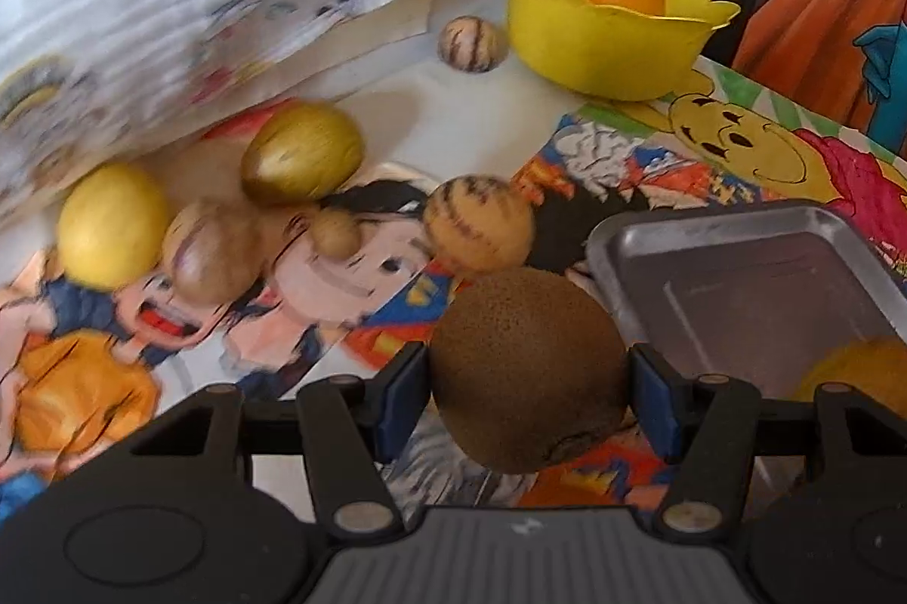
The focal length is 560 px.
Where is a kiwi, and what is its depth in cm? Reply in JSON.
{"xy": [529, 364], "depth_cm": 12.8}
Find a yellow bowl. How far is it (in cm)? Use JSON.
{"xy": [600, 50], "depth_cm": 41.4}
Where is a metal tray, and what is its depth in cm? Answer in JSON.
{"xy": [748, 293], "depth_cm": 30.5}
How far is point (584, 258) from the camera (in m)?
0.309
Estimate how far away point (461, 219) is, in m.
0.251
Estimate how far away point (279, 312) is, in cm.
23.6
